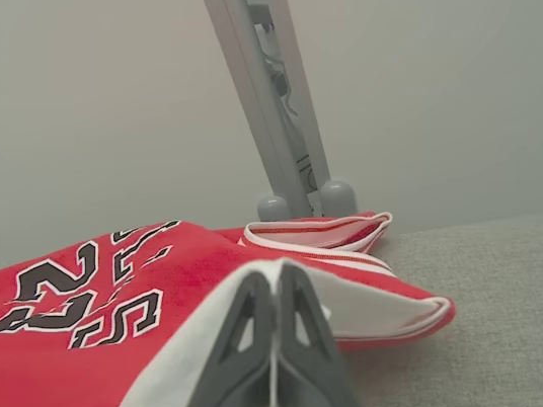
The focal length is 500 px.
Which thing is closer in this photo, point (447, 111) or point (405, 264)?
point (405, 264)

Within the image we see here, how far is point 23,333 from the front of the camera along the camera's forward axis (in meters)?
0.296

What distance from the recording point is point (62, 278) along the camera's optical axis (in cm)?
33.3

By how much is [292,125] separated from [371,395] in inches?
13.04

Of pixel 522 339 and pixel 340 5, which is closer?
pixel 522 339

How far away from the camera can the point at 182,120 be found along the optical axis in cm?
50.7

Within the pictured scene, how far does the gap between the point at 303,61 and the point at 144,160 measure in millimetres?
204

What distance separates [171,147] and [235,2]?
166mm

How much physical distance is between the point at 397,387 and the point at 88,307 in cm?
18.6

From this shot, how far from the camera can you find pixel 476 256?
260mm

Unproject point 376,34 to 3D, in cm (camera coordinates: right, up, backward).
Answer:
(9.2, 14.8, -43.3)

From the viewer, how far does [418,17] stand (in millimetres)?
419

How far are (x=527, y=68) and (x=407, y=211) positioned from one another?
0.183 m

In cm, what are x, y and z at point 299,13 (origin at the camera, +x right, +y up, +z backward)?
(2.4, 16.8, -43.4)

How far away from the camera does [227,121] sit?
504 millimetres

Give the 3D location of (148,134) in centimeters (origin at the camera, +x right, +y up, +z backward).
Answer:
(-12.9, 7.3, -51.8)

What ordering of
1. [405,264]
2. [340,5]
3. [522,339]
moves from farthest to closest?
[340,5], [405,264], [522,339]

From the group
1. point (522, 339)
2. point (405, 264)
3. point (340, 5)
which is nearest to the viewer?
point (522, 339)

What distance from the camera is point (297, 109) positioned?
489 millimetres

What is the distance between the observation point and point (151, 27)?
455 mm

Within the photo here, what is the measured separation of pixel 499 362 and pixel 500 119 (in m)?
0.314

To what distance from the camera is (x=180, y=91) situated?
48.8 cm
